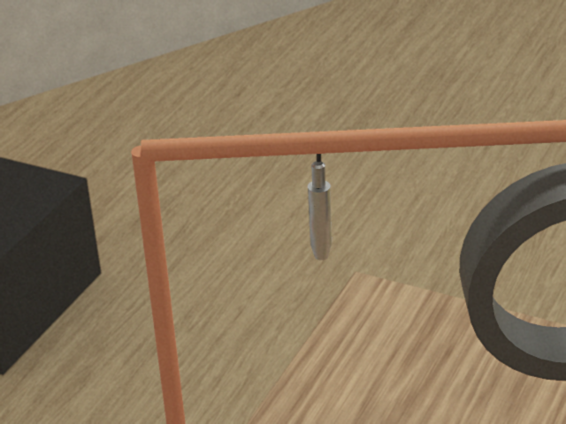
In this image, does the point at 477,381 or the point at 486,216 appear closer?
the point at 486,216

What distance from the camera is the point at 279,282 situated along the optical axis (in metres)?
2.539

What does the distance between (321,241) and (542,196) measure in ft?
0.300

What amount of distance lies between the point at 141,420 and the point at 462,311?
134.1 centimetres

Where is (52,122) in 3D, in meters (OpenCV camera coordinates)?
(-0.535, -0.208, 3.080)

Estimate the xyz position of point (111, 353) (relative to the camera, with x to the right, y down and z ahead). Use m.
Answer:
(-0.308, 0.255, 2.386)

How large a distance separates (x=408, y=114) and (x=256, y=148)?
254.0cm

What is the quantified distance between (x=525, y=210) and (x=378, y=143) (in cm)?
6.3

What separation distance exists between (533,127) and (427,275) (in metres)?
2.028

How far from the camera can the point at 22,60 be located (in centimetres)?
313.1

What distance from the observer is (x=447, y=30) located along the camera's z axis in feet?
11.073

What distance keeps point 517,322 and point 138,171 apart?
0.178m

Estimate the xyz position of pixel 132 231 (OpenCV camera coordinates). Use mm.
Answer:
(-307, 40, 2699)

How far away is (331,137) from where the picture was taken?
20.58 inches

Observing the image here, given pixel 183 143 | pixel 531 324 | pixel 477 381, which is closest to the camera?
pixel 183 143

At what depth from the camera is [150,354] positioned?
2379 millimetres

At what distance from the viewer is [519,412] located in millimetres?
891

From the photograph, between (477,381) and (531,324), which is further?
(477,381)

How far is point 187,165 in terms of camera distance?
2898 mm

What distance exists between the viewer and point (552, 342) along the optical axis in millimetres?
573

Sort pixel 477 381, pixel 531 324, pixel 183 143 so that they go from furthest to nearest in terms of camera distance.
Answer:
1. pixel 477 381
2. pixel 531 324
3. pixel 183 143

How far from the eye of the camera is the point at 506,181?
2790 millimetres
